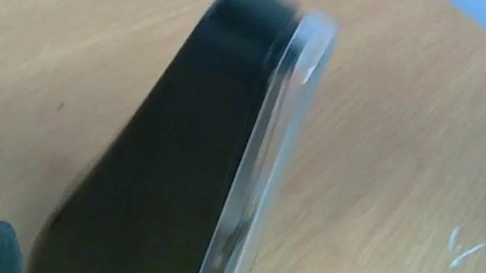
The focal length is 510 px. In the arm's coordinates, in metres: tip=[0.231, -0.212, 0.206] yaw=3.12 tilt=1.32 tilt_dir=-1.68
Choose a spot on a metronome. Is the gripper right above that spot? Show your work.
Metronome: pixel (143, 261)
Where the gripper would land: below the picture
Offset right in the picture ≈ -0.007 m
Offset up in the picture ≈ 0.057 m
Picture right, in the arm's axes = (cos(yaw), sin(yaw)) = (cos(3.12), sin(3.12)) = (-1.000, 0.022)
Picture up, in the arm's axes = (-sin(yaw), cos(yaw)) = (-0.022, -1.000)
Move = offset right × picture right + offset up × picture up = -0.007 × (-1.000, 0.022) + 0.057 × (-0.022, -1.000) = (0.006, -0.057) m
New position = tip + move = (0.231, -0.212) + (0.006, -0.057) = (0.237, -0.269) m
Distance to move = √(0.006² + (-0.057)²) = 0.057 m
Lined up (within 0.02 m)? 0.057 ≥ 0.02, so no
